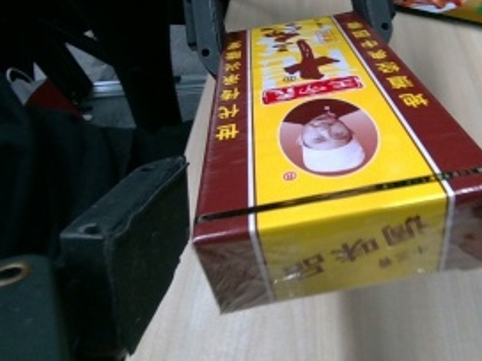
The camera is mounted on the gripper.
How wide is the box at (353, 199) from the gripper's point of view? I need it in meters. 0.063 meters
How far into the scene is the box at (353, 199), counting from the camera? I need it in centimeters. 8.0 centimeters
